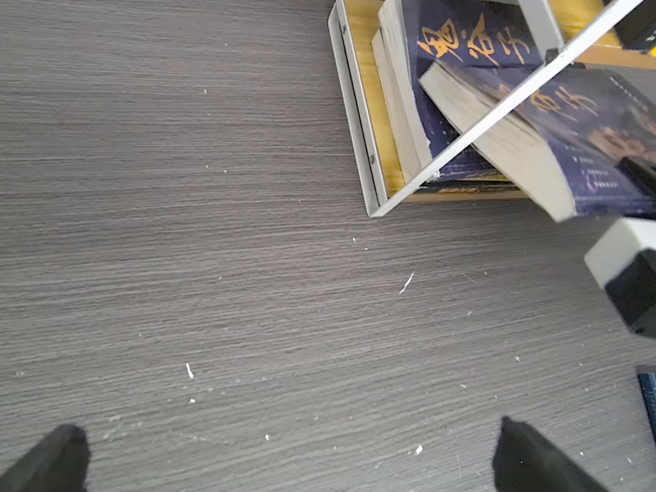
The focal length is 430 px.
Is the floppy purple-blue paperback book located at (588,132) located on the left relative to the gripper in this image?
Answer:
No
What distance along the pointing axis separates the jaws from the floppy purple-blue paperback book located at (588,132)?
Answer:
8.6 inches
